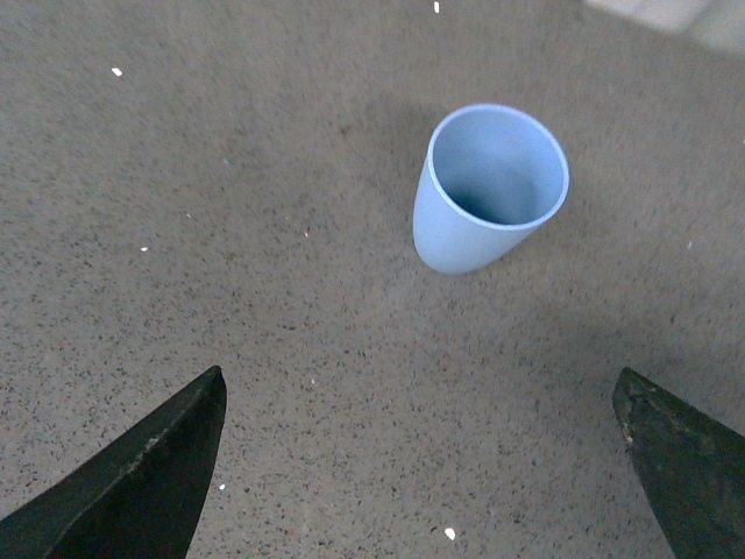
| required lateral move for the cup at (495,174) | right |
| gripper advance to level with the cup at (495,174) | 22.2 centimetres |
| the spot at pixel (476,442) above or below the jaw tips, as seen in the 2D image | below |
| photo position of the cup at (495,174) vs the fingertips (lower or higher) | higher |
